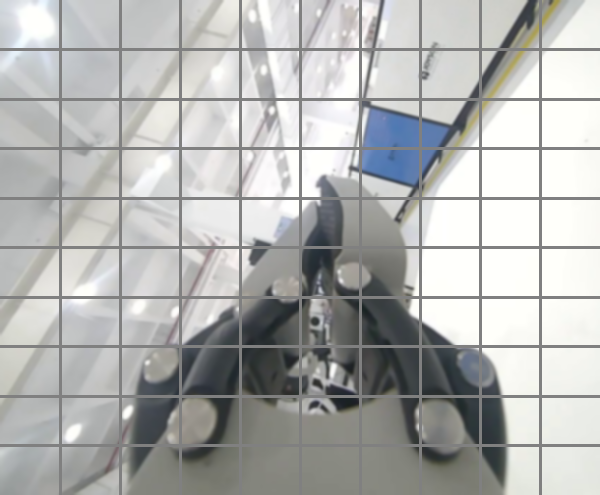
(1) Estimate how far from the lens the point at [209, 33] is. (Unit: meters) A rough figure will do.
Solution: 6.8
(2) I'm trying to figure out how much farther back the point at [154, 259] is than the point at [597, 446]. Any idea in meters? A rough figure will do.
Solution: 7.3
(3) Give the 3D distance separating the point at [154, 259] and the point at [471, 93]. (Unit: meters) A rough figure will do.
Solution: 7.0
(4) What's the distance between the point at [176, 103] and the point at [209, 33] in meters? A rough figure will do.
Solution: 1.9
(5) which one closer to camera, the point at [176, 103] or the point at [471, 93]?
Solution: point at [471, 93]
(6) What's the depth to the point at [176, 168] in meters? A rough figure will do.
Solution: 7.2
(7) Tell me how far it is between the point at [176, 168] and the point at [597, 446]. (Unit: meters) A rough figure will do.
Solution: 7.8
